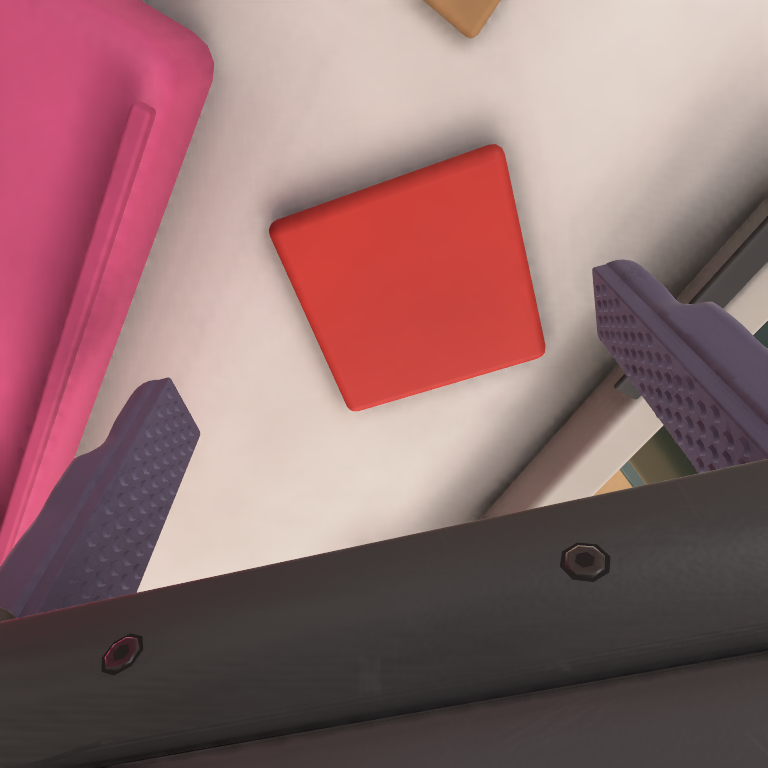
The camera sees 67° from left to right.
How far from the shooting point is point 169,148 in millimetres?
141

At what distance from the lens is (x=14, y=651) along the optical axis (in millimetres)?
68

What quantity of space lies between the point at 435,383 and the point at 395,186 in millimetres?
70

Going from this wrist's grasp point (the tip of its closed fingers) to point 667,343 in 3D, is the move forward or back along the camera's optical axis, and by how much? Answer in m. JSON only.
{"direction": "back", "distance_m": 0.046}

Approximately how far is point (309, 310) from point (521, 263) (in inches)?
2.75

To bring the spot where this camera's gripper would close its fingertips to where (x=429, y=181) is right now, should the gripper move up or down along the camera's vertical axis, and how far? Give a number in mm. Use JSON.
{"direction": "up", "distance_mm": 52}

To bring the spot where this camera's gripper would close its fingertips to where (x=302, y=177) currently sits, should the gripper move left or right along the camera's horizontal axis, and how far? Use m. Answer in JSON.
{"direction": "left", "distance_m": 0.024}

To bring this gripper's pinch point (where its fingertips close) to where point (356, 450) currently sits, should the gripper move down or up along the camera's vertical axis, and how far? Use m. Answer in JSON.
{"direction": "down", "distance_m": 0.034}

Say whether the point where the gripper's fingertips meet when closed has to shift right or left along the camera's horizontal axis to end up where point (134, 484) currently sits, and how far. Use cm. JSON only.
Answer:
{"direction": "left", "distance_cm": 5.4}

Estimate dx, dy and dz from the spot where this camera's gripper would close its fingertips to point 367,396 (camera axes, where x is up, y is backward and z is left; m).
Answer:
(-0.012, -0.056, 0.005)

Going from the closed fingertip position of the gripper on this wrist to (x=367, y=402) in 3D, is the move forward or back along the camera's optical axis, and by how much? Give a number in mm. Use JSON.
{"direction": "forward", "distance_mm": 57}

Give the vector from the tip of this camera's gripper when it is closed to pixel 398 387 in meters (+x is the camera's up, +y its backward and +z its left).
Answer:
(-0.009, -0.054, -0.006)

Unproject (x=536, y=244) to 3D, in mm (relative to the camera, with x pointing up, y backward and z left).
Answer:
(45, -188, -50)

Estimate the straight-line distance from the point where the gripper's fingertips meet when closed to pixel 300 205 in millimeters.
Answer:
61

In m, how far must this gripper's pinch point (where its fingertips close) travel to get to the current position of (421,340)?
0.047

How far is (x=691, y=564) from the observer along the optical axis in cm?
5.4

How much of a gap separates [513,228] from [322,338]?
0.071 metres

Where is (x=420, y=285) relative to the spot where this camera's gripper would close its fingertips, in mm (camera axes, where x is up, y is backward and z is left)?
(24, -34, -12)

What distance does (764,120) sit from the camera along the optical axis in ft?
0.558

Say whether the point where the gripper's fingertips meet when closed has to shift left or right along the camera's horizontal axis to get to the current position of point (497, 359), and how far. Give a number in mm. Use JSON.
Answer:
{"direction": "right", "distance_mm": 40}
